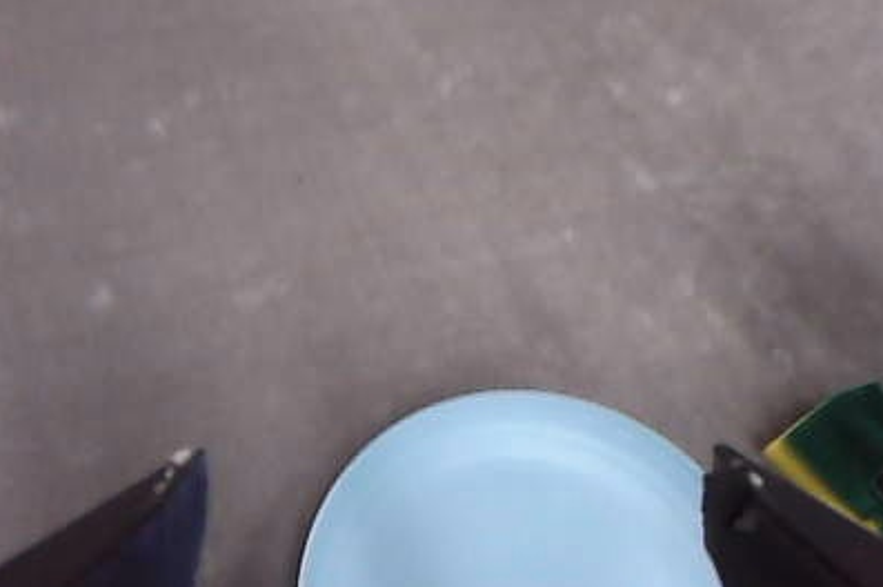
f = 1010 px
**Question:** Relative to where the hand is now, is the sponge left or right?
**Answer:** Right

